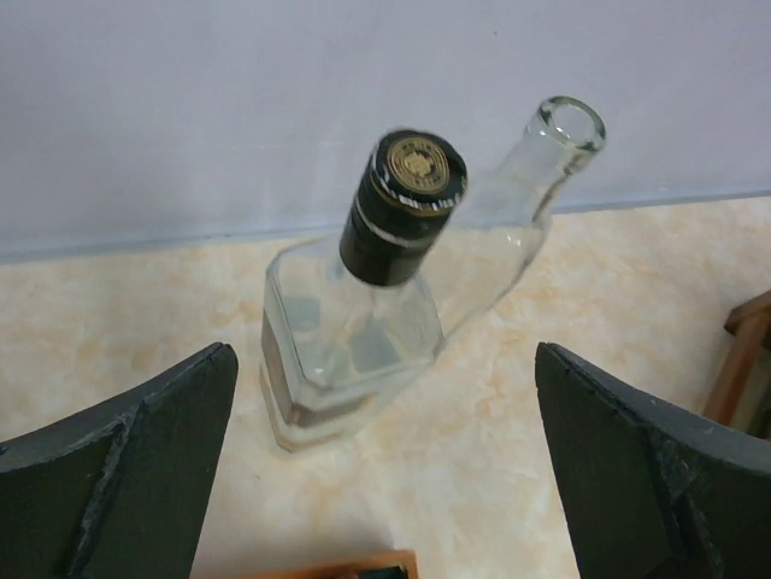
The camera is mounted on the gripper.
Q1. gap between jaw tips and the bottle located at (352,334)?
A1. 51 millimeters in a straight line.

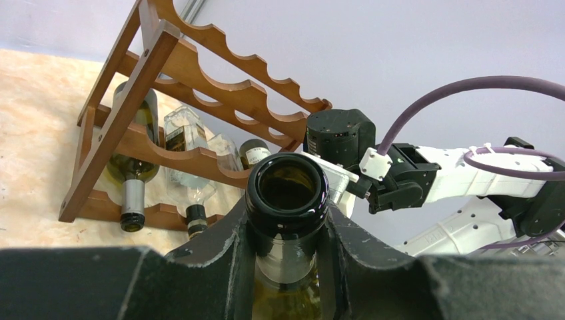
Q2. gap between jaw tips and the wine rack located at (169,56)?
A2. 209 millimeters in a straight line.

